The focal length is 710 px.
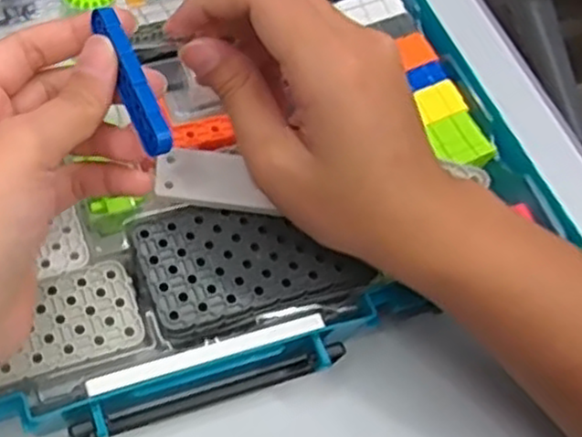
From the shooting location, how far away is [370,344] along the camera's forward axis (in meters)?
0.35

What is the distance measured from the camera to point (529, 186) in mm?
368

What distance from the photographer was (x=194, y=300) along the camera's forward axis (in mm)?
297

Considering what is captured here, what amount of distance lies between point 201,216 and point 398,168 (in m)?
0.09

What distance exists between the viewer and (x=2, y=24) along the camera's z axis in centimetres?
32.9

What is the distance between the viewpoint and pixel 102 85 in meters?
0.24

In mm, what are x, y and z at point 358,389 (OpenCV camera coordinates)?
(27, 77, 342)

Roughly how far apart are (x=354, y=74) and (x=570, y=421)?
166mm

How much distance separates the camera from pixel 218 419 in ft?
1.05

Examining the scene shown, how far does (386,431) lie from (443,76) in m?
0.17

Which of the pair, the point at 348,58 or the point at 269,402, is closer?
the point at 348,58

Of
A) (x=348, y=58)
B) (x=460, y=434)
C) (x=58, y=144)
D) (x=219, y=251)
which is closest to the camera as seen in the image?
(x=58, y=144)

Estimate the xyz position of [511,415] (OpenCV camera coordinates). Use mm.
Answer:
(92, 87, 353)

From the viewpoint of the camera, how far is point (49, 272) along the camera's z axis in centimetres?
28.3

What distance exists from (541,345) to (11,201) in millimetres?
202

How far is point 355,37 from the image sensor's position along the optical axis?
0.837 ft

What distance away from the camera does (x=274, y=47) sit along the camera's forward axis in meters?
0.25

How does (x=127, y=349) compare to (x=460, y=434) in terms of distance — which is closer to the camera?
(x=127, y=349)

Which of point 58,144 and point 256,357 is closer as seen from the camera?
point 58,144

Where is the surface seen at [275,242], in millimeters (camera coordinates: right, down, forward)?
(-9, 10, 318)

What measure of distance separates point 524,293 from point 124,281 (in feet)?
0.49

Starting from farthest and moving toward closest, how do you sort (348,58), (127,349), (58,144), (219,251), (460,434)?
(460,434), (219,251), (127,349), (348,58), (58,144)

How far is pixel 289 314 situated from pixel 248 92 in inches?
3.75
